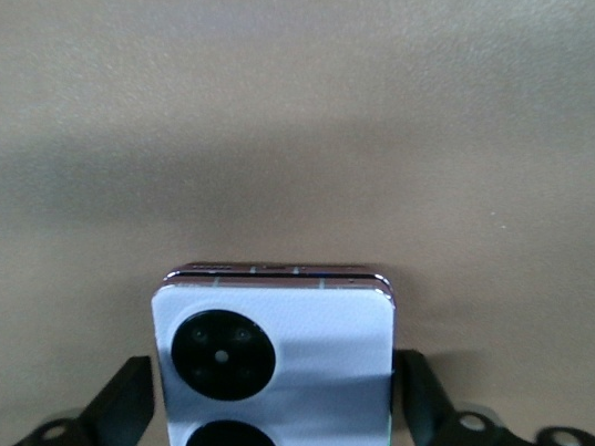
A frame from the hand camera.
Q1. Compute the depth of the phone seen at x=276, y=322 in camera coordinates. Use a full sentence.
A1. The camera is separated from the phone seen at x=276, y=322 by 0.13 m.

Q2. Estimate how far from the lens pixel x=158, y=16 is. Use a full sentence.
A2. As far as I can tell, pixel x=158, y=16 is 0.12 m from the camera.

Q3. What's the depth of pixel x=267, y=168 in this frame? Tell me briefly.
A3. The scene depth at pixel x=267, y=168 is 0.13 m.

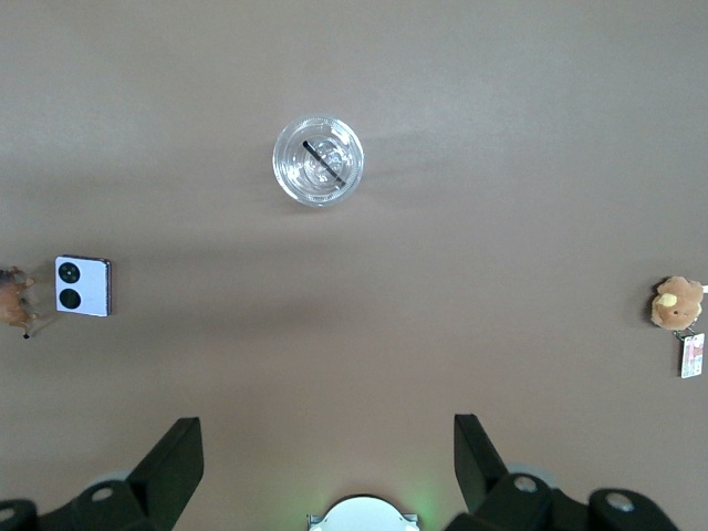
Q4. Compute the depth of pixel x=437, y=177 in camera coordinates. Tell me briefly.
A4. The camera is separated from pixel x=437, y=177 by 0.60 m.

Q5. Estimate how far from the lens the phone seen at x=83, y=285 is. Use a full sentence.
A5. As far as I can tell, the phone seen at x=83, y=285 is 0.63 m from the camera.

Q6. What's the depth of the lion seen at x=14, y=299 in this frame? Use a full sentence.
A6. The scene depth at the lion seen at x=14, y=299 is 0.61 m.

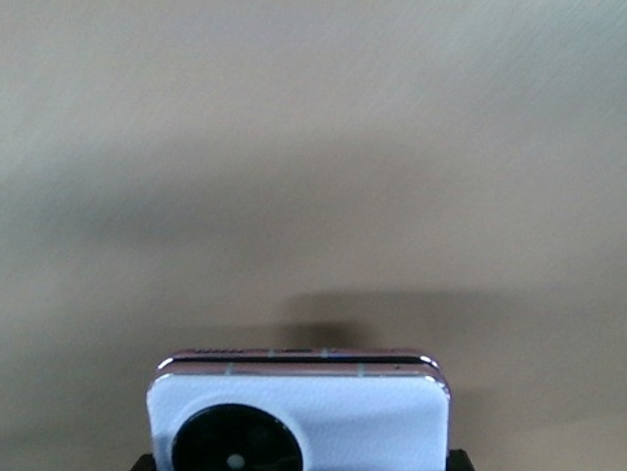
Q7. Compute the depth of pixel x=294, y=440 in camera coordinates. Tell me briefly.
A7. The camera is separated from pixel x=294, y=440 by 0.13 m.

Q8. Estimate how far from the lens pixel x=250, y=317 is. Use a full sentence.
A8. As far as I can tell, pixel x=250, y=317 is 0.18 m from the camera.

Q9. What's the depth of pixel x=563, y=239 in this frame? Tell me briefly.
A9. The scene depth at pixel x=563, y=239 is 0.16 m.

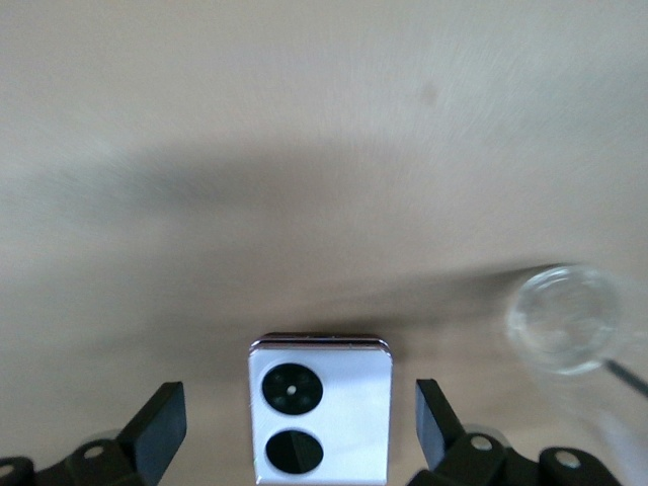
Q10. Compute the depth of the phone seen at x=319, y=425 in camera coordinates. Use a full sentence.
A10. The camera is separated from the phone seen at x=319, y=425 by 0.21 m.

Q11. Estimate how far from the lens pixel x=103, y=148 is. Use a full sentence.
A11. As far as I can tell, pixel x=103, y=148 is 0.19 m from the camera.

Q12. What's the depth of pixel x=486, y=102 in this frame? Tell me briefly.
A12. The scene depth at pixel x=486, y=102 is 0.18 m.

